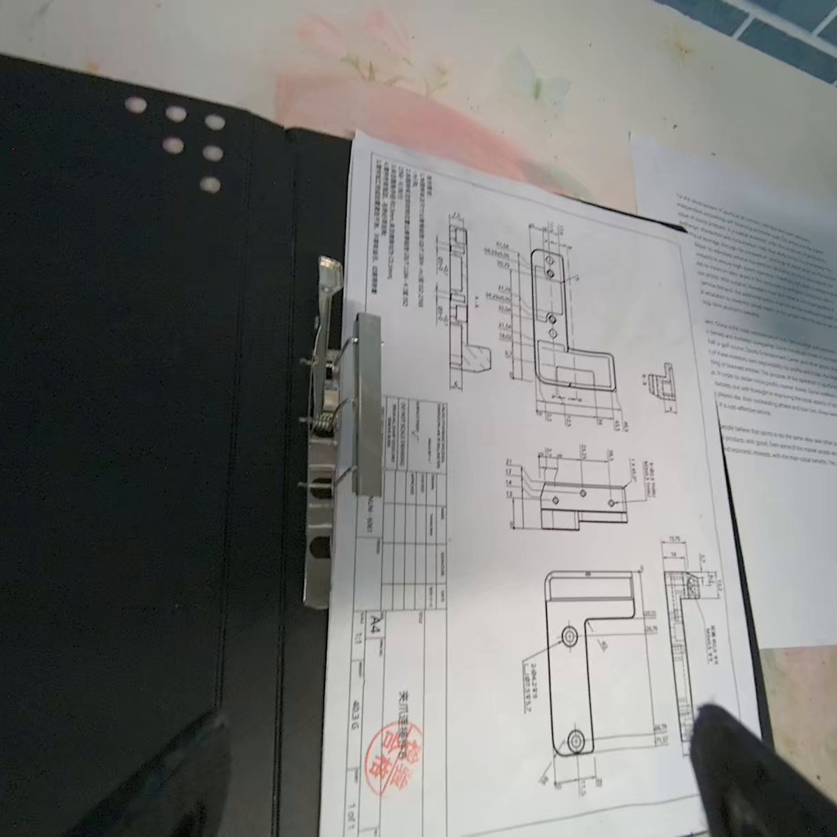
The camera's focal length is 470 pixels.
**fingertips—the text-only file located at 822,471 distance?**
31.6 centimetres.

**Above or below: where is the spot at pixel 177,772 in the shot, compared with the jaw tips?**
Below.

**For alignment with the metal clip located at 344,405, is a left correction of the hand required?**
Yep.

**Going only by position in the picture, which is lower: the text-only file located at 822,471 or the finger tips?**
The finger tips.

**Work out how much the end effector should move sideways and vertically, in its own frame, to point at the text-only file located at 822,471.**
Right by 23.8 centimetres / down by 5.7 centimetres.

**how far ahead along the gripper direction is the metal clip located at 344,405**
12.3 centimetres.

